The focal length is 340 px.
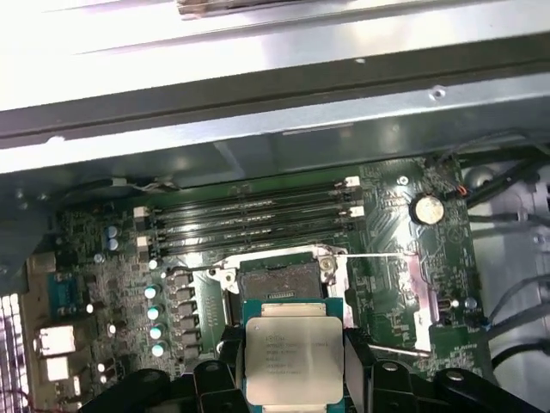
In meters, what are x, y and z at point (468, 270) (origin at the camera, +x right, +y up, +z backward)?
(0.142, -0.044, -0.247)

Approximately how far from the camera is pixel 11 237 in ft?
0.602

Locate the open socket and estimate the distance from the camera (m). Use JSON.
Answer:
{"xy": [280, 280], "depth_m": 0.246}

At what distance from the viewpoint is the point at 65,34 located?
0.275 metres

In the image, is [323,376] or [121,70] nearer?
[323,376]

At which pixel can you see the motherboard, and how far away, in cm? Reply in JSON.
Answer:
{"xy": [111, 276], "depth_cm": 25.2}

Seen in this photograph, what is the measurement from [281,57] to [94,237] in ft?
0.664

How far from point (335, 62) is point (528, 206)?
0.249 metres

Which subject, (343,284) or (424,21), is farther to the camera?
(424,21)

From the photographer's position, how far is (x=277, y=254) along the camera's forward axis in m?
0.249

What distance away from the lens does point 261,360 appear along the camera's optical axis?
14.3cm

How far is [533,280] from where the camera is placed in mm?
259

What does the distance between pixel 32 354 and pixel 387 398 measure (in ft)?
0.749

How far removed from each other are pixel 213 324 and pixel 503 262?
0.226 metres

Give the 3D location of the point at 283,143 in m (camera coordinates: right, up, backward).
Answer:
(0.004, 0.032, -0.164)

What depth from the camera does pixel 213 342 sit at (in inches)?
9.77

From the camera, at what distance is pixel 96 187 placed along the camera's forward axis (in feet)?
0.656

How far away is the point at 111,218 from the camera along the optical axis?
0.830ft

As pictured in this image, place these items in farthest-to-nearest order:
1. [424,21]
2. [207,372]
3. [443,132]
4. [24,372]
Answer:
[424,21]
[24,372]
[443,132]
[207,372]
